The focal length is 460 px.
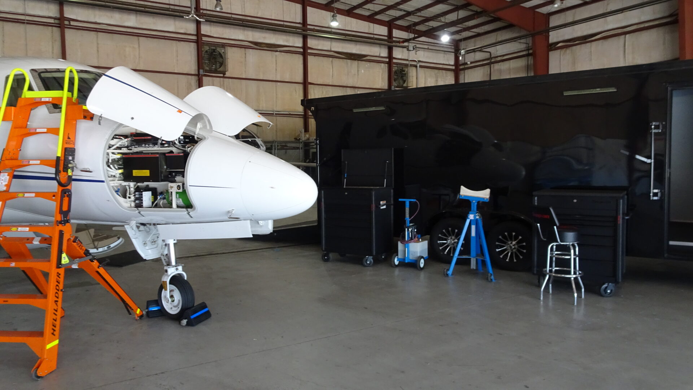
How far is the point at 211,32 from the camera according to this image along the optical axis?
13.1 meters

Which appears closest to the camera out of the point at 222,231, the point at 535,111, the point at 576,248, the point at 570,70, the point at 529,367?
the point at 529,367

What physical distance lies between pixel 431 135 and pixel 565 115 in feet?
5.44

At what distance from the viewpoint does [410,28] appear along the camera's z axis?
54.9ft

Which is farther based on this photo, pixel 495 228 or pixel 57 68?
pixel 495 228

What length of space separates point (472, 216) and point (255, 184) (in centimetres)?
293

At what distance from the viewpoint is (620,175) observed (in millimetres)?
4957

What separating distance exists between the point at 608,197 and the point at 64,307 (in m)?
5.28

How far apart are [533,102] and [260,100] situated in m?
10.0

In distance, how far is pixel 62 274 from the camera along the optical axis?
3.15 meters

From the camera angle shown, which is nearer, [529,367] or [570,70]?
[529,367]

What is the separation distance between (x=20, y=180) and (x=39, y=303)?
0.96 metres

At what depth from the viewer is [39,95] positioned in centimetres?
333

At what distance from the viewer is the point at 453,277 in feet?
17.6

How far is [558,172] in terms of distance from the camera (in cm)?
531

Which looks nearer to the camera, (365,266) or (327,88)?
(365,266)

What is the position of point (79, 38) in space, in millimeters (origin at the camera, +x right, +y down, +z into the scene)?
(-6524, -3824, 11344)

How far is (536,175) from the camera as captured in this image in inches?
214

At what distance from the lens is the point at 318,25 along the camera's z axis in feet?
49.3

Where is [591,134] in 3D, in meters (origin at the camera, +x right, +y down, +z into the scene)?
(2.69, -0.67, 5.11)

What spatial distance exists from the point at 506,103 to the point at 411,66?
12.0 meters

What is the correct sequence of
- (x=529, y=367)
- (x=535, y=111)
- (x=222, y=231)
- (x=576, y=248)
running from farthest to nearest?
(x=535, y=111)
(x=576, y=248)
(x=222, y=231)
(x=529, y=367)

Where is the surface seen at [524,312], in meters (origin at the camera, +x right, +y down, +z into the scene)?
(1.57, 1.03, 4.10)
